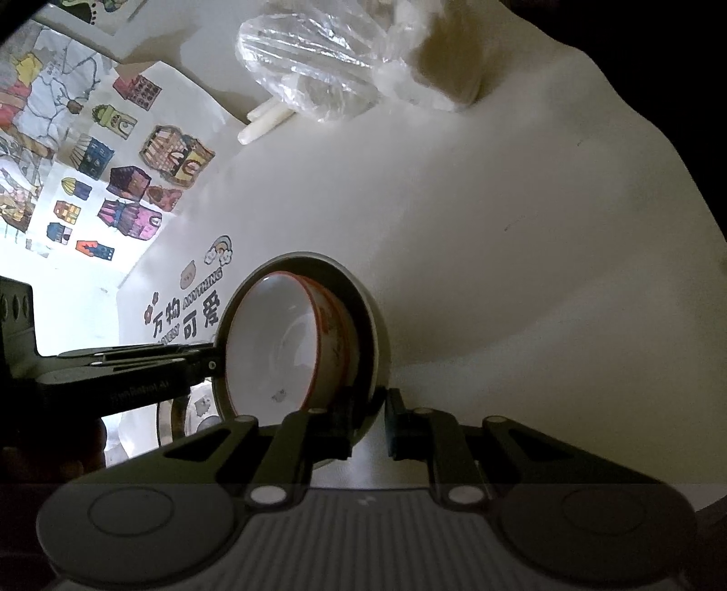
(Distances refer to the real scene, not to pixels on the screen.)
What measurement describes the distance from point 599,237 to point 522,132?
98 mm

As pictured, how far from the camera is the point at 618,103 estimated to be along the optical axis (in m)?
0.16

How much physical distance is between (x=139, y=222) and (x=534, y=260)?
551 mm

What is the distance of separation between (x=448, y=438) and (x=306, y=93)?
0.31 m

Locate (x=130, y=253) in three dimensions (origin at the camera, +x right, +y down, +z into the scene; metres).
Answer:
(-0.427, -0.110, 0.495)

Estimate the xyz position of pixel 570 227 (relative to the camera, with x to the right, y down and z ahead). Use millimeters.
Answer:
(129, -56, 183)

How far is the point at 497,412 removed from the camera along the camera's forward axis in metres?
0.19

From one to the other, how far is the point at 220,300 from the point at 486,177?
294 millimetres

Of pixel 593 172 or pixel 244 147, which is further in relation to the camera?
pixel 244 147

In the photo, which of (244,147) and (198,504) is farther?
(244,147)

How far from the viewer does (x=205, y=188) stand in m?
0.43

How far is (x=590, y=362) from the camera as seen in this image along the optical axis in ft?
0.54

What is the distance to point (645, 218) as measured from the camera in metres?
0.15

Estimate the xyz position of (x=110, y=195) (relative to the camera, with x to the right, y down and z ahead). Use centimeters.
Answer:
(-38.1, -17.8, 37.3)

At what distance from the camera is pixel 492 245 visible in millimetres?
210

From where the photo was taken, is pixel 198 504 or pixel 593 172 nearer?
pixel 198 504

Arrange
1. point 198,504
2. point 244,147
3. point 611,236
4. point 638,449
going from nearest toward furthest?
point 198,504, point 638,449, point 611,236, point 244,147

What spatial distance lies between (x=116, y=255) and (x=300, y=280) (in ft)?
1.76

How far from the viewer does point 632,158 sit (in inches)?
6.28

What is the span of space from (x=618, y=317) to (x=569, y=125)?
0.14m

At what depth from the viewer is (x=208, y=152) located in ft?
1.27

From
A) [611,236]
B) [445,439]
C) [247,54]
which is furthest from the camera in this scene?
[247,54]

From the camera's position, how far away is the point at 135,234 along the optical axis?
464 millimetres
